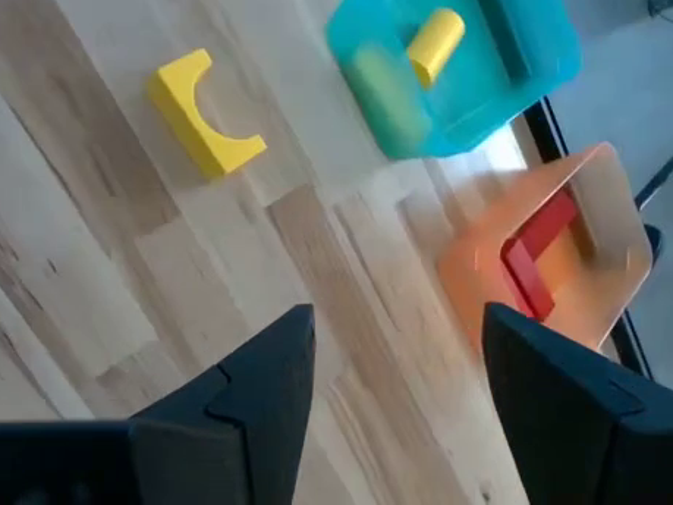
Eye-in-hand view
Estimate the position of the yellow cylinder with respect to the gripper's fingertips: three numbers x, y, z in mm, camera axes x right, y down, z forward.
(41, -160, 230)
